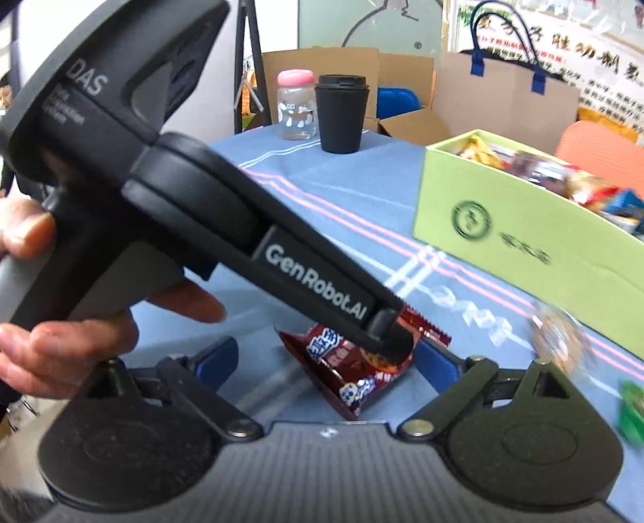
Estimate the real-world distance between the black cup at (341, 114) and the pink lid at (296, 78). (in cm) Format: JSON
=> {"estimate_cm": 13.1}
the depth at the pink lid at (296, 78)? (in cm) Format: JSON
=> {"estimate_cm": 45.2}
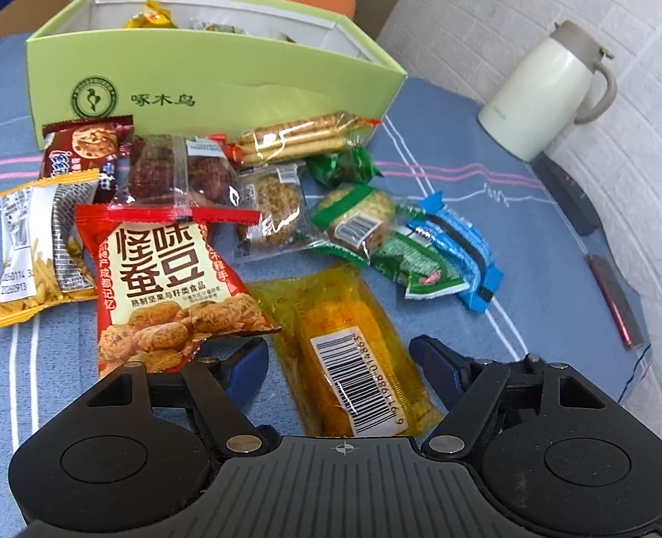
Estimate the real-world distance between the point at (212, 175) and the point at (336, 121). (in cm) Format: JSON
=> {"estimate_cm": 9.9}
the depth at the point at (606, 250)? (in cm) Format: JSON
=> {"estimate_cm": 44.2}
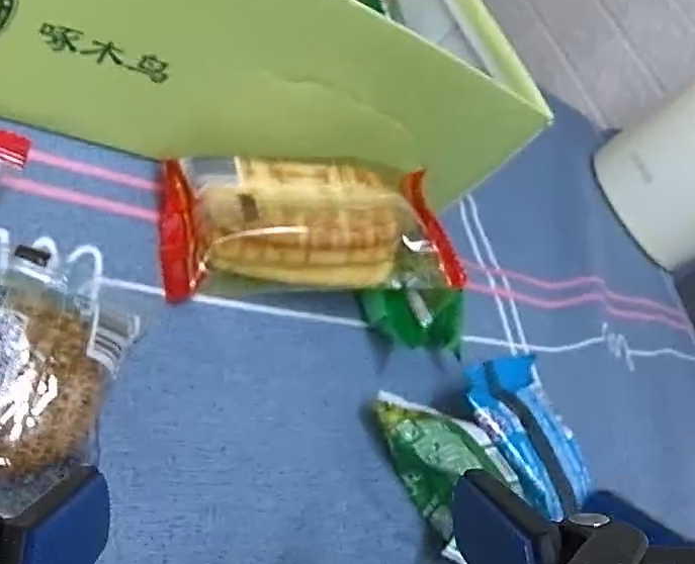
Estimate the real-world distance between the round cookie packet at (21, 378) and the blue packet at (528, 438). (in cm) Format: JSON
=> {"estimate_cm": 19.6}
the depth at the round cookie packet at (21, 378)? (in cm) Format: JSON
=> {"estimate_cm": 15.8}
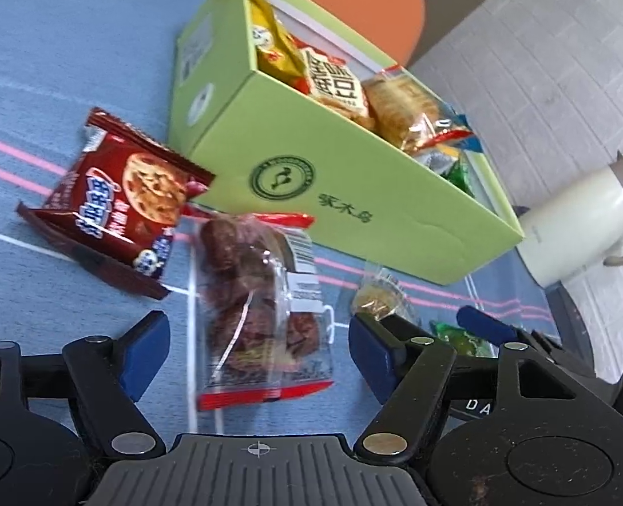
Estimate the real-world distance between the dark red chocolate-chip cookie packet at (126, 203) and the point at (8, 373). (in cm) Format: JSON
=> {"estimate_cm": 11.0}
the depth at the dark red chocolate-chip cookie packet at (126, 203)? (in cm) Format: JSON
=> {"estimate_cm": 16.9}
